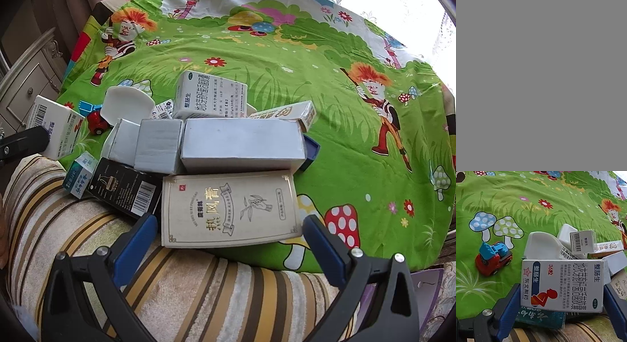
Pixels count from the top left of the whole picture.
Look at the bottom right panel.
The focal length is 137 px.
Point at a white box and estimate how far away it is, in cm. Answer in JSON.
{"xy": [562, 285], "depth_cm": 9.7}
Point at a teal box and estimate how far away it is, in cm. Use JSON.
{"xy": [540, 318], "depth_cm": 13.4}
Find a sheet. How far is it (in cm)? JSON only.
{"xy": [498, 195], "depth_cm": 25.8}
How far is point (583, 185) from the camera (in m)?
0.510
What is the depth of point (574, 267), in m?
0.099
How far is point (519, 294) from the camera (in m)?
0.100
